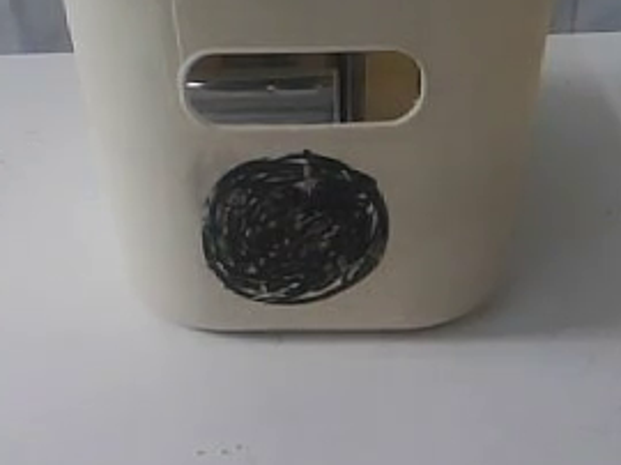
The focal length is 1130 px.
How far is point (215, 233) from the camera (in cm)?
41.1
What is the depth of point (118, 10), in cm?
36.1
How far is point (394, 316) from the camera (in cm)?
43.5
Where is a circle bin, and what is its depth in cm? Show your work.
Position in the image: (366, 222)
Edge pixels: (86, 101), (534, 101)
Span in pixels = 534 - 86 = 448 px
True span ~ 15.7 cm
Distance from the camera = focal length * true span / span in pixels = 1130 * 15.7 / 448 = 39.6 cm
